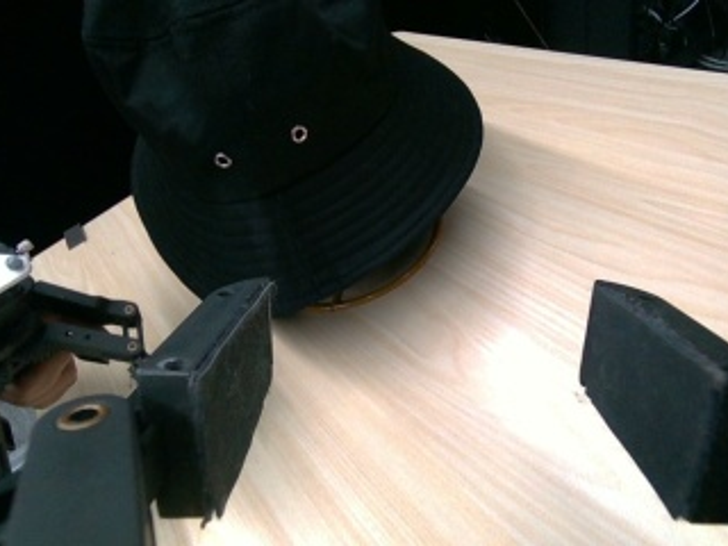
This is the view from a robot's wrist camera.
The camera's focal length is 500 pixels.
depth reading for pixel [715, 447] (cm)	6.7
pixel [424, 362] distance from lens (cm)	30.5
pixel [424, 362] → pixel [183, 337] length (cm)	24.0
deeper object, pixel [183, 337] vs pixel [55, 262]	pixel [55, 262]
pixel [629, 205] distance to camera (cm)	33.6
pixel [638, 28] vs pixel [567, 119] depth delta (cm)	84.9
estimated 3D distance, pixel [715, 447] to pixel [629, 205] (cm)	31.0
